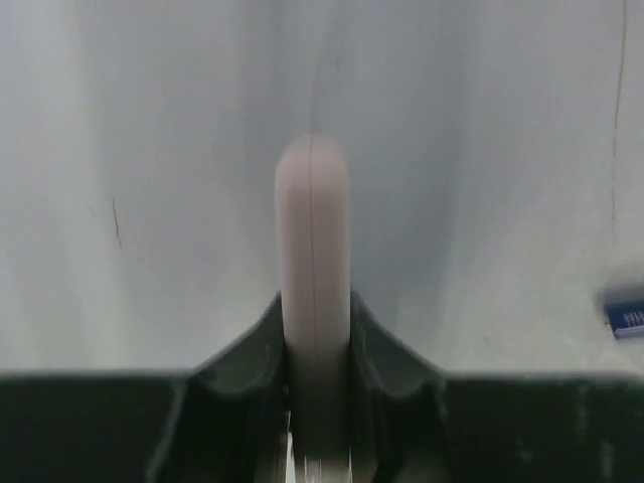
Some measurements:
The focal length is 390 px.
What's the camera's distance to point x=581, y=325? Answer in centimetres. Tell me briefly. Its depth is about 12.4 cm.
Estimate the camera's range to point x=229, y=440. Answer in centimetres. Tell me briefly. It's 5.2 cm away.
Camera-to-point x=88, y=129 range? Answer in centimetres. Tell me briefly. Approximately 18.9 cm.
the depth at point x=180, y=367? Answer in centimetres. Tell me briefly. Around 20.8 cm.
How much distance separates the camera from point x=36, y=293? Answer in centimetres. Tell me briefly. I'd say 25.0 cm.
